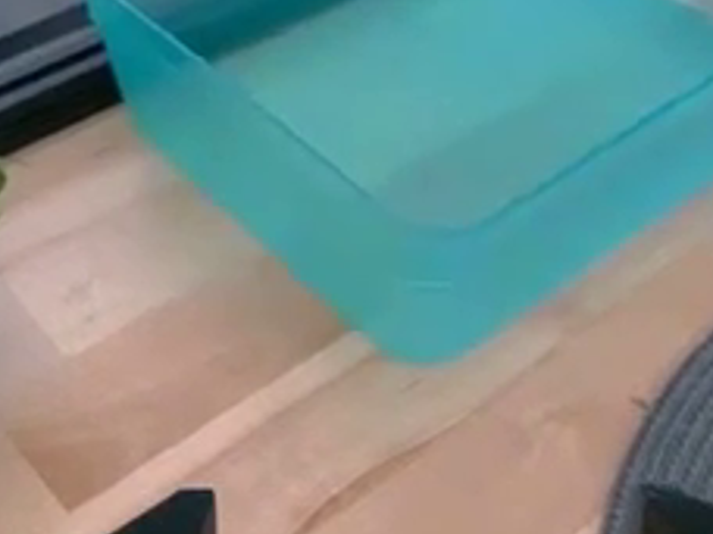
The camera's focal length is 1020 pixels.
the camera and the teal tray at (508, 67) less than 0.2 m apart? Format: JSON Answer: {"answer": false}
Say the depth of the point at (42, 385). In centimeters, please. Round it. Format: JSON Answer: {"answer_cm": 30}
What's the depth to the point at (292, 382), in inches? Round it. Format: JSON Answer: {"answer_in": 12}
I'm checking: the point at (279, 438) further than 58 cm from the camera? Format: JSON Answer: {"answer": false}
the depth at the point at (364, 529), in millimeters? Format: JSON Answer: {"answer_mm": 275}
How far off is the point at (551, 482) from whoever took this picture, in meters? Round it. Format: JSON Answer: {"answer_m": 0.29}
